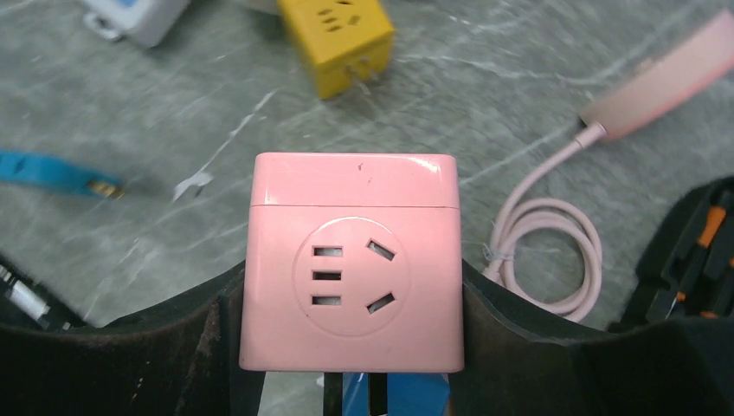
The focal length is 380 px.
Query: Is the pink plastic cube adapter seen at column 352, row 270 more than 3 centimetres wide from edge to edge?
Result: yes
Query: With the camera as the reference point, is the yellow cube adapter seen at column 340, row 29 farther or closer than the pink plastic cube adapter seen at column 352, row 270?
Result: farther
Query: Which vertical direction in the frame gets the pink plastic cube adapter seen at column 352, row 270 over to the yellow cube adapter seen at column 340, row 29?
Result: up
